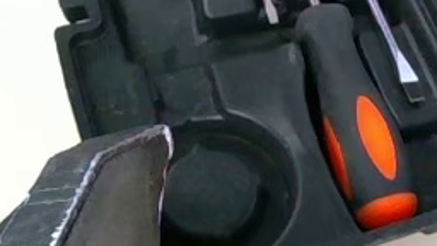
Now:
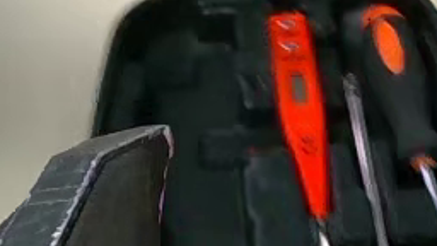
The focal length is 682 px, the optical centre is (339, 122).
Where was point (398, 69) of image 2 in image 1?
out of view
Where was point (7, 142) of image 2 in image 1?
out of view
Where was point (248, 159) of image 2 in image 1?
out of view
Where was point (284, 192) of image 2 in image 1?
out of view
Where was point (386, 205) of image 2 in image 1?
out of view
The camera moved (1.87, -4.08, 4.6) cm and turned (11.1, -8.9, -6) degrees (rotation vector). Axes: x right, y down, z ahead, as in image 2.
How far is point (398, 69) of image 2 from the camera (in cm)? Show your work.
In image 1: out of view, so can't triangulate
Depth by eye ≈ 27.6 cm
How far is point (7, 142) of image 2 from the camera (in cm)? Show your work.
In image 1: out of view, so can't triangulate
Depth by eye ≈ 25.2 cm
